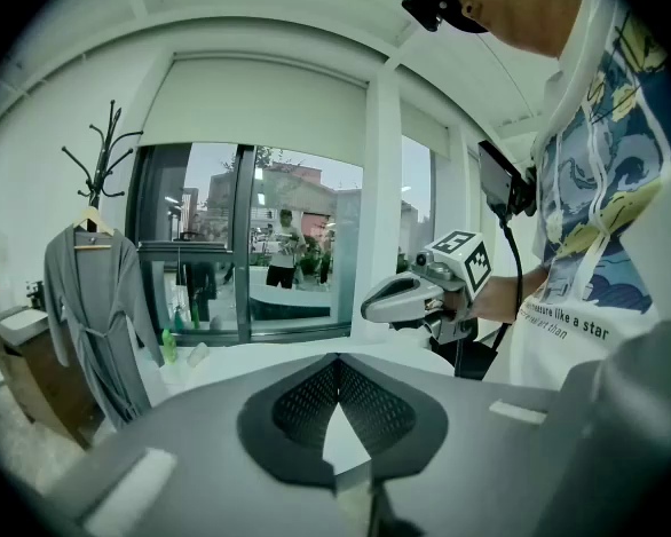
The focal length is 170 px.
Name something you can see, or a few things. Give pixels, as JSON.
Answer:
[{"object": "robe", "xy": [94, 314]}, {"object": "rack", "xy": [107, 155]}]

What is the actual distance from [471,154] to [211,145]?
8.898ft

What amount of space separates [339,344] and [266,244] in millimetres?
850

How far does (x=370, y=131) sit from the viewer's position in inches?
40.75

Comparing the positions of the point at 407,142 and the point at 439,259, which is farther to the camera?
the point at 407,142

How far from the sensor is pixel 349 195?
1.278 meters

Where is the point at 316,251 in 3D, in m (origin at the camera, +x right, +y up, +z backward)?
(-0.143, 0.130, -1.296)

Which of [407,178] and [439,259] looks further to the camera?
[407,178]

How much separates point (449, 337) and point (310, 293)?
3.930ft

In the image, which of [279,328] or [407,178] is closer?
[279,328]

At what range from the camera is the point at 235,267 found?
0.950 metres

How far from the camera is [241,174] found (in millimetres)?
893

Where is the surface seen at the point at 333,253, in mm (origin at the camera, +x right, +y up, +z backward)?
(-14, 118, -1359)

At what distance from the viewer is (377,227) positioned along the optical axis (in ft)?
3.361

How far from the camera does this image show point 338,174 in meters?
1.204

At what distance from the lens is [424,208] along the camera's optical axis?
1633 mm

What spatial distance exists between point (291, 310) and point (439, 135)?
227.5 centimetres

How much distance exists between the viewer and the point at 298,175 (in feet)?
3.597
